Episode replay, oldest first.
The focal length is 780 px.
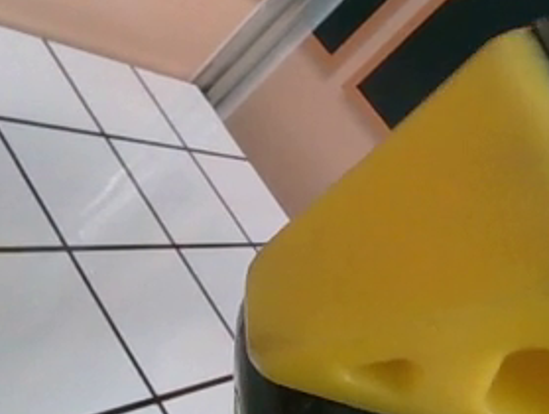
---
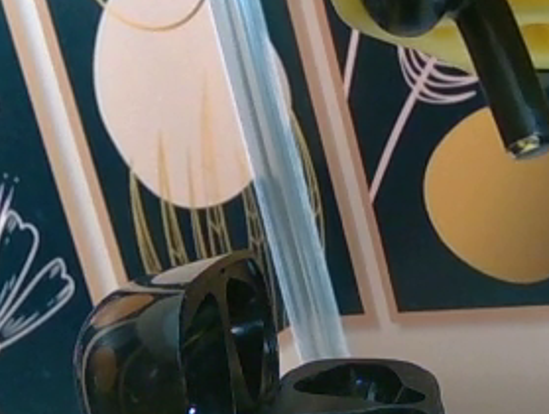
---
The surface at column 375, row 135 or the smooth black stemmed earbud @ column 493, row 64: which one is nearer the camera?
The smooth black stemmed earbud @ column 493, row 64 is closest.
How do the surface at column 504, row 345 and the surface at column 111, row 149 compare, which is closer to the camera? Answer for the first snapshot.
It's the surface at column 504, row 345.
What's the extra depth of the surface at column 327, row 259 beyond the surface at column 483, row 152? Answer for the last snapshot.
The surface at column 327, row 259 is 14.2 cm farther back.
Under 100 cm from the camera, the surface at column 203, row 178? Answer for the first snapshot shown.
yes
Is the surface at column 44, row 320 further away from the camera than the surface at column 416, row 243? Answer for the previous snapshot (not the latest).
yes
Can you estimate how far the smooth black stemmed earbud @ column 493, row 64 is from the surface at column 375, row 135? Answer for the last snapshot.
It comes to 74.1 cm.
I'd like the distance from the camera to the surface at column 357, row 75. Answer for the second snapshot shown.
About 80.8 cm.
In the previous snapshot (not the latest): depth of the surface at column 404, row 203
That's 7.3 cm.
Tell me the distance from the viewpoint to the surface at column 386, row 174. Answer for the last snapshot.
It's roughly 81.9 cm from the lens.
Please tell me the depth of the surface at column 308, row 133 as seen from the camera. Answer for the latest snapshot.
About 86.3 cm.
